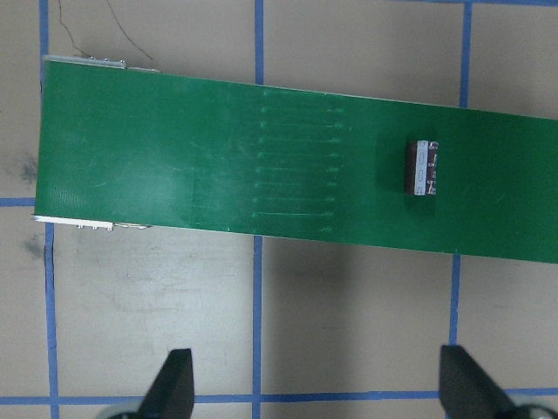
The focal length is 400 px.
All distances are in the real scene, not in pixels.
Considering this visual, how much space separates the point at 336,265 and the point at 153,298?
223 millimetres

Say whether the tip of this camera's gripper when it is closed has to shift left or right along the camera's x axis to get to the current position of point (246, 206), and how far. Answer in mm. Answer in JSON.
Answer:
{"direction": "left", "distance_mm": 49}

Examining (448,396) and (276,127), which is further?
(276,127)

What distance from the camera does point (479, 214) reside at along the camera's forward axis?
1.382 feet

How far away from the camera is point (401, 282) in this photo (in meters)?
0.494

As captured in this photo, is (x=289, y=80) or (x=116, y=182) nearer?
(x=116, y=182)

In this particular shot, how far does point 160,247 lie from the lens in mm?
477

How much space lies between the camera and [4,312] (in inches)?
18.65

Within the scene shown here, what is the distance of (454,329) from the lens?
50.1 centimetres

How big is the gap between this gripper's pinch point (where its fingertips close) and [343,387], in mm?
381

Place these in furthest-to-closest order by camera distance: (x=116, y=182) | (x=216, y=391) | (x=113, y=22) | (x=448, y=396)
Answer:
(x=216, y=391), (x=113, y=22), (x=116, y=182), (x=448, y=396)

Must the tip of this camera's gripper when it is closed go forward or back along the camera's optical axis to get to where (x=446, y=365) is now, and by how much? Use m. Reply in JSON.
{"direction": "back", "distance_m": 0.022}

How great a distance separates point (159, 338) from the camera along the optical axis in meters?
0.485

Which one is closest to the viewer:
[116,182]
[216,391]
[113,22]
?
[116,182]

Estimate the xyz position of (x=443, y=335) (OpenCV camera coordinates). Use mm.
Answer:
(199, 158, 501)

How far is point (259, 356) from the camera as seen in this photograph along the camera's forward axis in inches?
19.36

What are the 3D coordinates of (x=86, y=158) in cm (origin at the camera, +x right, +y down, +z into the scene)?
(-19.1, -4.9, 39.3)

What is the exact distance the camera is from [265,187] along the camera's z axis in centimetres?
40.6

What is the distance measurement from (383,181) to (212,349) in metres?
0.284

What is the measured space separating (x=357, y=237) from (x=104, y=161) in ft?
0.863

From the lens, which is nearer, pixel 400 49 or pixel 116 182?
pixel 116 182

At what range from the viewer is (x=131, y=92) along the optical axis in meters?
0.393

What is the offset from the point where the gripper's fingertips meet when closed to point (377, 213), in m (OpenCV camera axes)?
(0.086, -0.054, 0.254)

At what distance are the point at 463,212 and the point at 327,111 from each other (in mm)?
176

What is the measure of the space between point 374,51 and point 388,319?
323 millimetres

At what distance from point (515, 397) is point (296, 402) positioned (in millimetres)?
280

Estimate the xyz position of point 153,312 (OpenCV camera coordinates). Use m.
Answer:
(-0.155, 0.125, 0.482)
